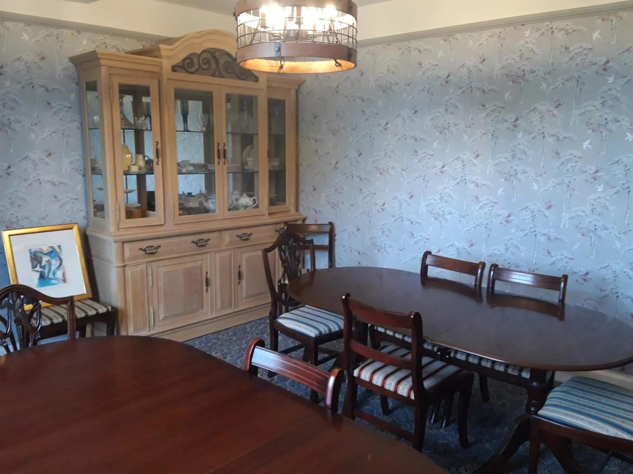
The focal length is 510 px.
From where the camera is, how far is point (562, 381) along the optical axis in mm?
3216

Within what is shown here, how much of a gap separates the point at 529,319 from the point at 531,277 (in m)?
0.42

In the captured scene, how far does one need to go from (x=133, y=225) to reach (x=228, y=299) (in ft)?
3.20

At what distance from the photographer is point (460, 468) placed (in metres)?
2.34

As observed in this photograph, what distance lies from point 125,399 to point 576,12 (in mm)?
3048

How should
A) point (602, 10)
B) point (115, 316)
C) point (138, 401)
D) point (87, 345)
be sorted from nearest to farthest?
1. point (138, 401)
2. point (87, 345)
3. point (602, 10)
4. point (115, 316)

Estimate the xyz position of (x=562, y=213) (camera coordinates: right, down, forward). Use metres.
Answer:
(1.50, -0.14, 3.09)

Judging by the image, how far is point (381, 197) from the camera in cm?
398

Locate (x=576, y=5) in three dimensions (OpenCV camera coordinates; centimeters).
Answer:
(148, -132, 291)

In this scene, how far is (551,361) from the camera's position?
186 centimetres

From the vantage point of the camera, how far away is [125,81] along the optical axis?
330 centimetres

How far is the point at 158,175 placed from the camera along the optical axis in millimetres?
3543

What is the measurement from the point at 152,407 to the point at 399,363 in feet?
3.39

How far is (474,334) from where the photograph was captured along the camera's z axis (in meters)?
2.13

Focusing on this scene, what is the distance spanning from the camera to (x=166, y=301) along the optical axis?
3.64 m

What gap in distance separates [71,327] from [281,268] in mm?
2403

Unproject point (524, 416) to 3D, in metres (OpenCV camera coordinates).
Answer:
(0.91, 0.79, 2.21)

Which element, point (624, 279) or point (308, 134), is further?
point (308, 134)

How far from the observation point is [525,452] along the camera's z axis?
2.45m

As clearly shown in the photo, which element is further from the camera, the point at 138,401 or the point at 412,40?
the point at 412,40

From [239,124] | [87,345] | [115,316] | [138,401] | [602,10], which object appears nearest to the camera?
[138,401]

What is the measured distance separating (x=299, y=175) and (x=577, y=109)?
232 cm

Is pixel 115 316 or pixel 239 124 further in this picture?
pixel 239 124
